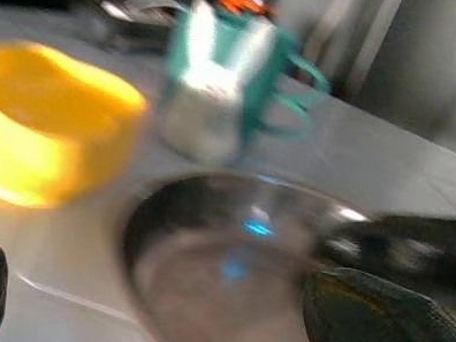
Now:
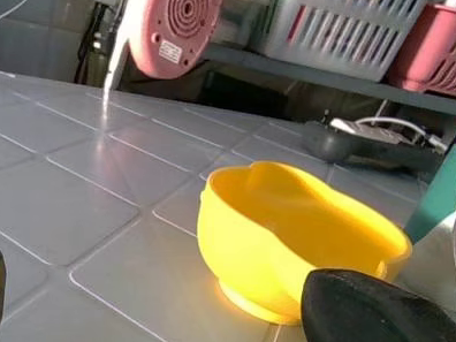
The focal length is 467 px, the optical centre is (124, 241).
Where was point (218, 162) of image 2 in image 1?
out of view
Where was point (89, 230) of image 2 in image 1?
out of view
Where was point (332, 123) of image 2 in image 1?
[99, 7]
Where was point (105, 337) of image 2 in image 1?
out of view
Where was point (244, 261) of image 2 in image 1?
out of view
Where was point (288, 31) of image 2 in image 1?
out of view
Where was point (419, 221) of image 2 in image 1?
[169, 86]
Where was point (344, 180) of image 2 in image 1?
[119, 63]
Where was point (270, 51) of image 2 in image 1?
out of view
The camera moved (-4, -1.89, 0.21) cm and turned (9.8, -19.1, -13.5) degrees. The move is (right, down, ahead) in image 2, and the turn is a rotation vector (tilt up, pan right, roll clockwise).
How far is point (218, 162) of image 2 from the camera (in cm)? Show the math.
In image 1: out of view, so can't triangulate
Estimated depth ≈ 47.3 cm
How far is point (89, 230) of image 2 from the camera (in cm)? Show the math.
In image 1: out of view, so can't triangulate
Estimated depth ≈ 29.0 cm
